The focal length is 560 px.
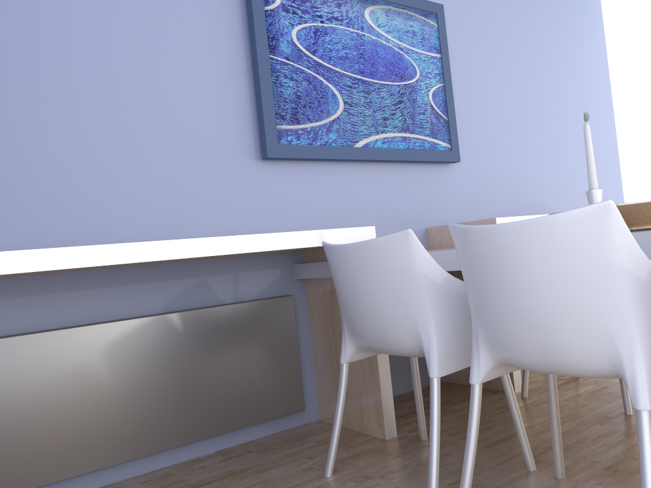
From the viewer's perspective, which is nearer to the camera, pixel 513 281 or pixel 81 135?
pixel 513 281

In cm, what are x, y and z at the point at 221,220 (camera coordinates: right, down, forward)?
(-44, -10, 238)

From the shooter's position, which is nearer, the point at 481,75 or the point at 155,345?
the point at 155,345

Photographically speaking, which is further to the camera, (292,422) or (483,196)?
(483,196)

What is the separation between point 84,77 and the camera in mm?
2102

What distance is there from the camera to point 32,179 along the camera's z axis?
1.97 metres

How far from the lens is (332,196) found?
107 inches

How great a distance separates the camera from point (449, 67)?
3188 mm

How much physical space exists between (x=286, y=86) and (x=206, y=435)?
1520 mm

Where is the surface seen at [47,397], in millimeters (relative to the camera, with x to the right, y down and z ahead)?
(-924, 510, 1873)

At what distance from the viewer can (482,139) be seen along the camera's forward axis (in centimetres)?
342

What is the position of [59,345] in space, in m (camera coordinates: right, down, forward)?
(-0.90, 0.34, 1.91)

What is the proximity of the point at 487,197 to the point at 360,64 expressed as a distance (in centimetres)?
117

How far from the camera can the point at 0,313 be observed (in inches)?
74.2

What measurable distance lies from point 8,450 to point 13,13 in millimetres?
1480

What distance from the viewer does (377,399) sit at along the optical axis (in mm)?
2230

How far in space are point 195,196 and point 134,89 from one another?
48 centimetres

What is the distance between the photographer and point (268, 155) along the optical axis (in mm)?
2454

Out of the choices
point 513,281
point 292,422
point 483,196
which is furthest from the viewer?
point 483,196

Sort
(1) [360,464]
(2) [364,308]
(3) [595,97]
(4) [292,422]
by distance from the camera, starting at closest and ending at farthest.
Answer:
(2) [364,308], (1) [360,464], (4) [292,422], (3) [595,97]

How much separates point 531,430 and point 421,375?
2.87 ft

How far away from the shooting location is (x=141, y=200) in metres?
2.19

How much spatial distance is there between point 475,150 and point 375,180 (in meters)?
0.83
